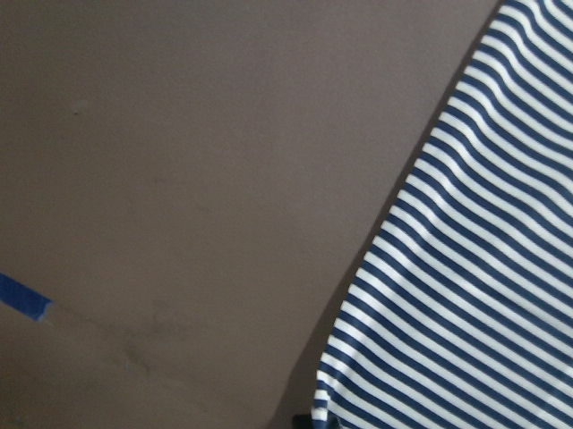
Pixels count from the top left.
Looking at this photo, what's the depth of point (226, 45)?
Point (226, 45) sits about 16.5 cm away.
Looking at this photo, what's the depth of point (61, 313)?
Point (61, 313) sits about 17.0 cm away.
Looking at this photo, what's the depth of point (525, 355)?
Point (525, 355) sits about 16.9 cm away.
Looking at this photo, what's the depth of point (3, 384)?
Point (3, 384) sits about 17.2 cm away.
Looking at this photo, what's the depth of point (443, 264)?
Point (443, 264) sits about 16.7 cm away.
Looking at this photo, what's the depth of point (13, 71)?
Point (13, 71) sits about 17.0 cm away.
